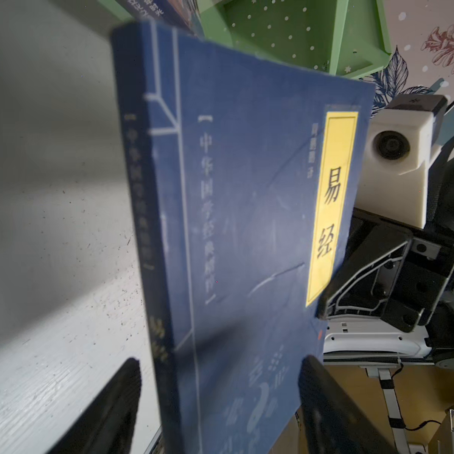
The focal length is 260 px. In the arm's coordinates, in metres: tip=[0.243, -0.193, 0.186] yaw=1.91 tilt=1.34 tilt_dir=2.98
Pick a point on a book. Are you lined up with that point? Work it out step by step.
Book: pixel (244, 133)
Spot straight below the gripper: (217, 369)
Offset right in the picture ≈ -0.047 m (measured in the arm's xy plane; from this camera angle, the point appears right of the landing spot)
Offset up in the picture ≈ 0.052 m
Picture right, in the arm's axes = (cos(yaw), sin(yaw)) = (cos(1.91), sin(1.91)) = (-0.333, 0.943)
Picture up, in the arm's axes = (-sin(yaw), cos(yaw)) = (-0.943, -0.333)
Move = offset right × picture right + offset up × picture up = -0.047 × (-0.333, 0.943) + 0.052 × (-0.943, -0.333) = (-0.033, -0.062) m
Target = tip + move = (0.243, -0.193) + (-0.033, -0.062) = (0.210, -0.255) m
Length of the move = √((-0.033)² + (-0.062)²) = 0.070 m
Lined up (within 0.02 m)? 0.070 ≥ 0.02, so no
